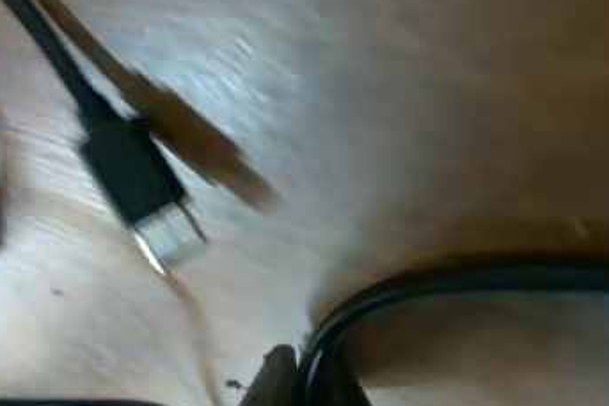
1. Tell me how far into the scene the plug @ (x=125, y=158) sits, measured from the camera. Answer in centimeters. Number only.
9
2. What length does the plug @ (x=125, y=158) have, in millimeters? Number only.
26
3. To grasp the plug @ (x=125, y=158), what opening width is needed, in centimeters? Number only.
1
